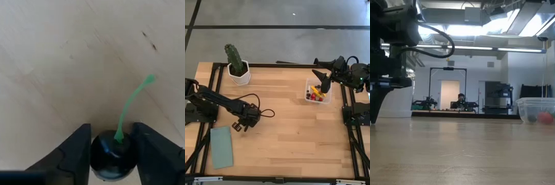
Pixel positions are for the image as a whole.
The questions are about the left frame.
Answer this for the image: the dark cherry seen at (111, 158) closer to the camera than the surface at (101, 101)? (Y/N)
Y
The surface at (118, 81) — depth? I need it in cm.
10.7 centimeters from the camera.
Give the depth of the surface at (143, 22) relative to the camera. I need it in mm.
Maybe 99 millimeters.
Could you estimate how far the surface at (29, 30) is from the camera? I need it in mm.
105 millimeters from the camera.
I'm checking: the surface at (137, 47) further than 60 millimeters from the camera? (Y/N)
Y
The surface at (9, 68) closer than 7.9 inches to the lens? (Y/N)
Y
